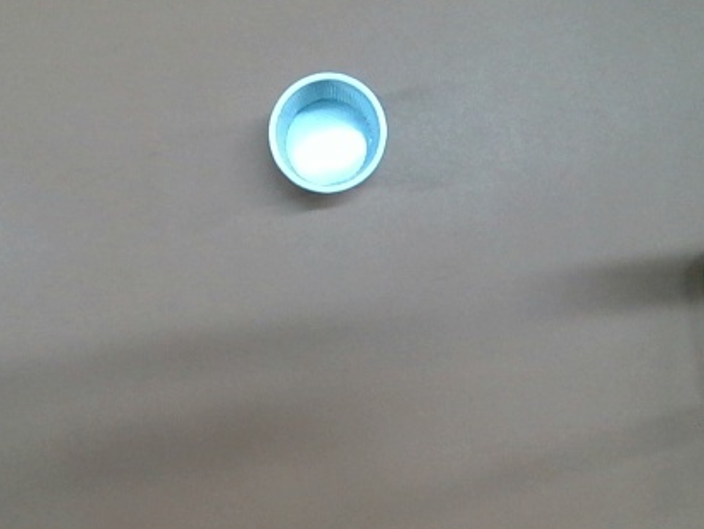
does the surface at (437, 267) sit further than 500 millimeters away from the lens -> Yes
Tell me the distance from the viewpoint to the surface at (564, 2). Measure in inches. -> Close to 23.9 inches.
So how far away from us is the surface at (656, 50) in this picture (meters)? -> Looks like 0.611 meters.
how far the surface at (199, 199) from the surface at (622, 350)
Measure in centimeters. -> ~41.3 centimeters
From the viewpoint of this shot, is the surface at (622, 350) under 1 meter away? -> Yes
